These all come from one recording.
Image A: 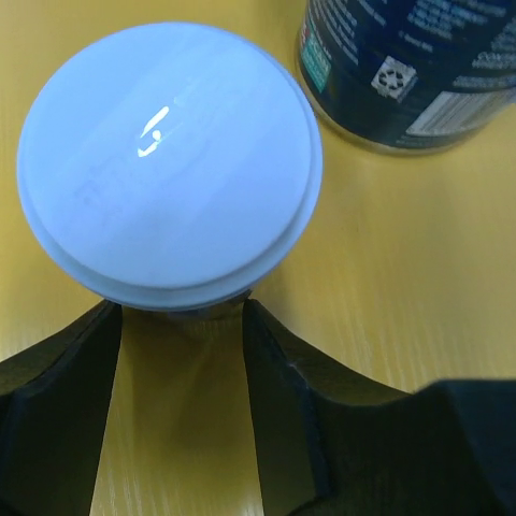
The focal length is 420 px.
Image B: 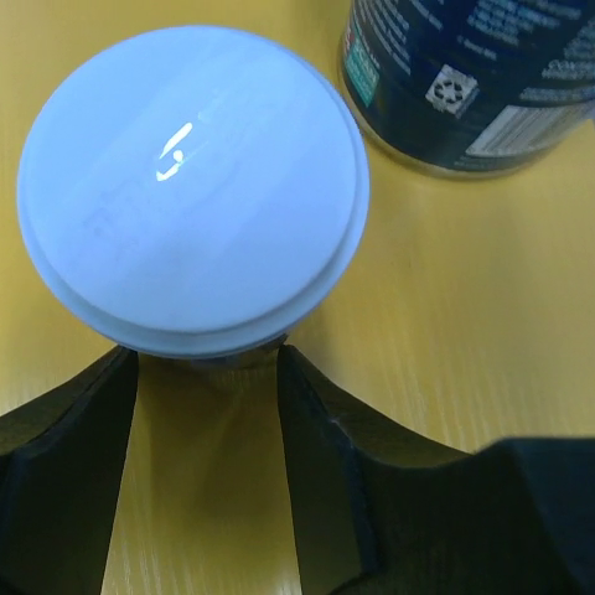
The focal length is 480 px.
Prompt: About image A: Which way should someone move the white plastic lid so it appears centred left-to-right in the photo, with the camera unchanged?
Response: Right.

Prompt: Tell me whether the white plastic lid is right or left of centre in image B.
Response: Left.

